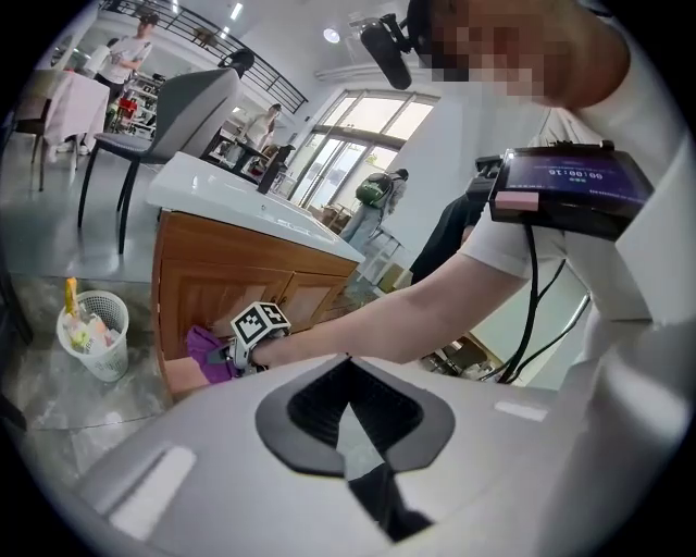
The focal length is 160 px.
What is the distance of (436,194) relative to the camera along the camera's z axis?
2.51 metres

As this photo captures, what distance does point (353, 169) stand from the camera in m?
3.71

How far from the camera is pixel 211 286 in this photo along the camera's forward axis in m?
0.26

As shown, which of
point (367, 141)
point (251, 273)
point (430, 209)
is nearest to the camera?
point (251, 273)

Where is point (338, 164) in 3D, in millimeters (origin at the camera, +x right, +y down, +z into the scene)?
(-281, -3053, 4007)

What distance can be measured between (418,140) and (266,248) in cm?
389.1

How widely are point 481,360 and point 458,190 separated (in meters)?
2.62

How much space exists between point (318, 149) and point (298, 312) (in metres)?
5.58

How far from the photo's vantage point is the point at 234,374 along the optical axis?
0.879 ft

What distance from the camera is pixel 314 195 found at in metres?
4.29

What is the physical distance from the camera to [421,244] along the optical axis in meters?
2.62

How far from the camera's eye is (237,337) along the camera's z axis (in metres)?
0.25

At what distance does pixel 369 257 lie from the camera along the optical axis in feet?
9.50

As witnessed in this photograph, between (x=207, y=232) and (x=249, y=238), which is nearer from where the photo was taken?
(x=207, y=232)

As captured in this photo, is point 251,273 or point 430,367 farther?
point 430,367

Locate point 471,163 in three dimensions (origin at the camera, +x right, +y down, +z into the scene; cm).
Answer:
(192.0, -176.0, 191.9)

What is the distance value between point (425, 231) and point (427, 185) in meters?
0.88

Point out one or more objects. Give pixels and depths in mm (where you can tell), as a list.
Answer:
- cloth (207,349): 263 mm
- cabinet (234,289): 305 mm
- grey chair (174,110)
